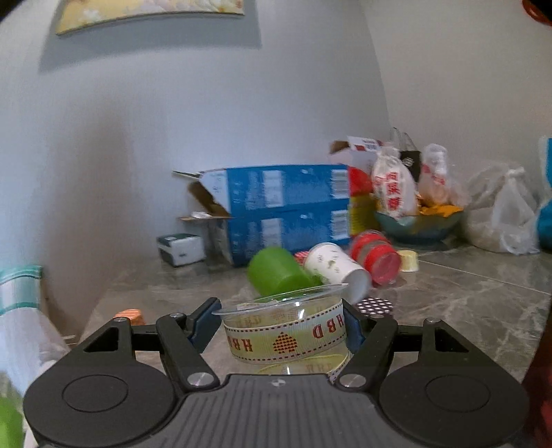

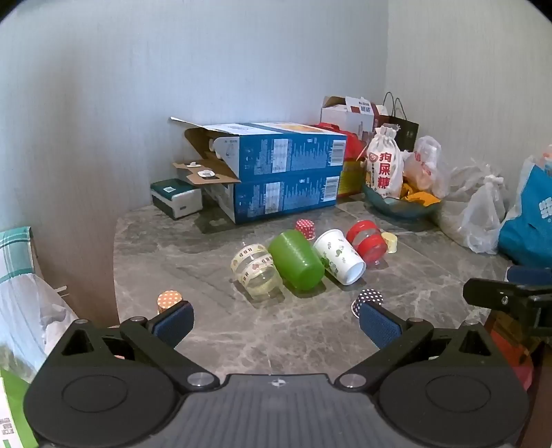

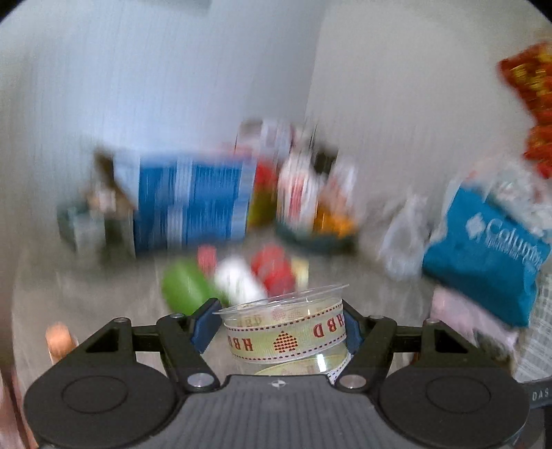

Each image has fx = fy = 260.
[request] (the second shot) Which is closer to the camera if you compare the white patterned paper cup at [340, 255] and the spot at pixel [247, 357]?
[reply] The spot at pixel [247, 357]
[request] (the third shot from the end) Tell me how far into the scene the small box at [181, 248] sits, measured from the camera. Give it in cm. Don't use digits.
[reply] Fifty-eight centimetres
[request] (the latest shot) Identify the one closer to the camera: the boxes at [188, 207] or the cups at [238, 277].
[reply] The cups
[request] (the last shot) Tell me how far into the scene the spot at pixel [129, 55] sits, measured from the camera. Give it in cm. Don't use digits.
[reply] Forty-six centimetres
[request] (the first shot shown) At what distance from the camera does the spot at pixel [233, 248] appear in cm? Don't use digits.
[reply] Fifty-three centimetres
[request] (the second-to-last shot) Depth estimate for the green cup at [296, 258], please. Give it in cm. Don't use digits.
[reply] Thirty-nine centimetres
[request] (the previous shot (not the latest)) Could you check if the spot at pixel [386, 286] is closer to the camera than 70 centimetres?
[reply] Yes
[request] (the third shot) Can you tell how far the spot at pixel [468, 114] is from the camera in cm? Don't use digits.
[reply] Sixty-five centimetres
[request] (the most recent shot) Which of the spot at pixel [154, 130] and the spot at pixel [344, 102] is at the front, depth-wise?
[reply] The spot at pixel [154, 130]
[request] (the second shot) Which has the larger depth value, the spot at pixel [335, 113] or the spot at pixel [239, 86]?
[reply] The spot at pixel [335, 113]
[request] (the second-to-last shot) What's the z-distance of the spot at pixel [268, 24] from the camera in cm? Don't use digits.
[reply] Fifty-eight centimetres
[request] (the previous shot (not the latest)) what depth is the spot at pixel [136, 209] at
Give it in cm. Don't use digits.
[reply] Sixty-four centimetres
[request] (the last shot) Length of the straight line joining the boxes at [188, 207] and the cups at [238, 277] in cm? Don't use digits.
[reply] Twenty-four centimetres
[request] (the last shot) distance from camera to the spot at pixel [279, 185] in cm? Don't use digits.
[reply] Sixty-five centimetres
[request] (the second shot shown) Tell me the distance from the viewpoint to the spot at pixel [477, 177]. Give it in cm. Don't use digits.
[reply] Fifty-nine centimetres
